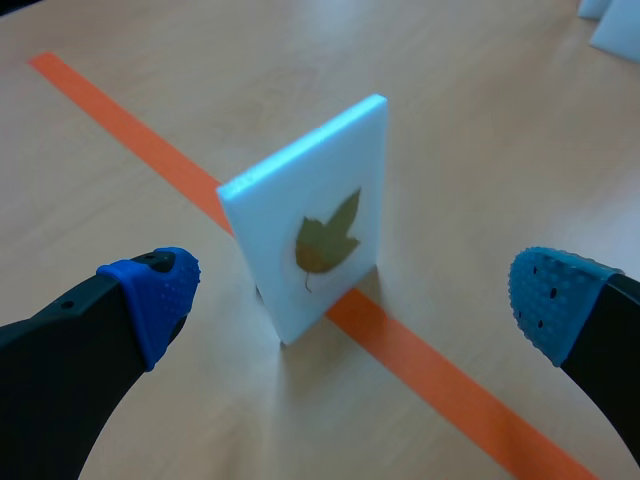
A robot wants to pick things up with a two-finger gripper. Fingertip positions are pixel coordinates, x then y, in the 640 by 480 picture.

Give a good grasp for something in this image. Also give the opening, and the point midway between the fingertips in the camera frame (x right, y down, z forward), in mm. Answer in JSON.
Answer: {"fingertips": [[206, 248], [413, 164]], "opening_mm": 78, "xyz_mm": [-2, -15, 135]}

